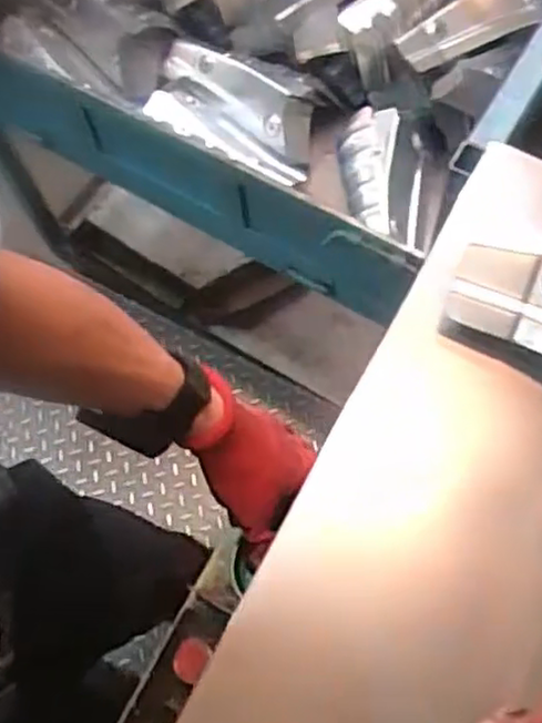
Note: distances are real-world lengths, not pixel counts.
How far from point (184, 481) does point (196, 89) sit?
37.19 inches

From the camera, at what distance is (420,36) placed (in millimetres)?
1159

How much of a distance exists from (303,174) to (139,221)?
801 millimetres

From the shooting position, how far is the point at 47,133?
1.283 m

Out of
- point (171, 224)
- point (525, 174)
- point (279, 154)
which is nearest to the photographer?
point (525, 174)

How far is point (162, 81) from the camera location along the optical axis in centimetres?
132.2

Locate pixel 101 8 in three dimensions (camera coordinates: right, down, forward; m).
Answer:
(-0.309, -0.645, 1.315)

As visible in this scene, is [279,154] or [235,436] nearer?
[235,436]

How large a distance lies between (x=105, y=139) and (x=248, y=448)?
2.624 feet

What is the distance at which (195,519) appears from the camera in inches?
21.59

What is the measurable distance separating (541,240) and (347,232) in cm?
43.3

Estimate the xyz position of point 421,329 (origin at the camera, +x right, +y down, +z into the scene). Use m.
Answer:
(0.124, -0.027, 0.611)

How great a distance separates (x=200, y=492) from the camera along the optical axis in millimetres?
554

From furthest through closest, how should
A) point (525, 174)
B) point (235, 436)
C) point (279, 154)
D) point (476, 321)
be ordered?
point (279, 154), point (525, 174), point (476, 321), point (235, 436)

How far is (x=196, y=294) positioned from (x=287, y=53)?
0.623m

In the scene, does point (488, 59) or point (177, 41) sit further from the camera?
point (177, 41)

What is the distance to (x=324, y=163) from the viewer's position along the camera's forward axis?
1.253 meters

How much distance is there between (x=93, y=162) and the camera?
4.129ft

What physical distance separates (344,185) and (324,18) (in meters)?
0.303

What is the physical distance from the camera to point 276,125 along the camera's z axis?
1.238m

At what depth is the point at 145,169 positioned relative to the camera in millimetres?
1173

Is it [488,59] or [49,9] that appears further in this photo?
[49,9]

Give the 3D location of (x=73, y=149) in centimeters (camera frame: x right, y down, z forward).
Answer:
(-33.7, -36.5, 125.8)
